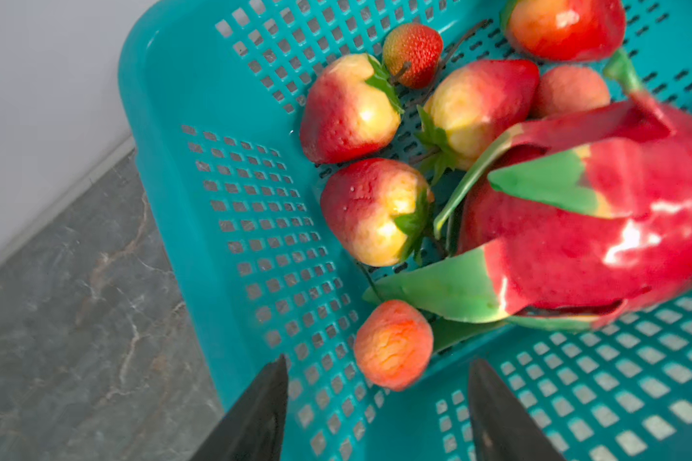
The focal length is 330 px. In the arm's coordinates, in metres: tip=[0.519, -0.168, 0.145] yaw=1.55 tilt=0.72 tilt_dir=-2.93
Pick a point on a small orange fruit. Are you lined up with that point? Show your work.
Small orange fruit: at (392, 344)
Going straight down, the gripper lands at: (395, 339)
Offset right in the picture ≈ -0.001 m
Offset up in the picture ≈ -0.002 m
Picture right, in the arm's axes = (cos(yaw), sin(yaw)) = (cos(1.55), sin(1.55)) = (0.021, 1.000)
Picture up, in the arm's axes = (-sin(yaw), cos(yaw)) = (-1.000, 0.021)
Move = offset right * picture right + offset up * picture up = -0.001 * (0.021, 1.000) + (-0.002) * (-1.000, 0.021) = (0.002, -0.001) m
New position = tip + move = (0.519, -0.168) + (0.002, -0.001) = (0.521, -0.169) m
Length of the move = sqrt(0.002^2 + (-0.001)^2) = 0.002 m
Lined up (within 0.02 m)? 0.002 < 0.02, so yes
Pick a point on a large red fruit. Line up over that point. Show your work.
Large red fruit: at (615, 220)
Going straight down, the gripper lands at: (395, 339)
Offset right in the picture ≈ 0.084 m
Offset up in the picture ≈ 0.045 m
Picture right, in the arm's axes = (cos(yaw), sin(yaw)) = (cos(1.55), sin(1.55)) = (0.021, 1.000)
Picture up, in the arm's axes = (-sin(yaw), cos(yaw)) = (-1.000, 0.021)
Move = offset right * picture right + offset up * picture up = 0.084 * (0.021, 1.000) + 0.045 * (-1.000, 0.021) = (-0.043, 0.085) m
New position = tip + move = (0.519, -0.168) + (-0.043, 0.085) = (0.476, -0.083) m
Length of the move = sqrt((-0.043)^2 + 0.085^2) = 0.095 m
Lined up before the move (within 0.02 m)? 0.095 >= 0.02, so no
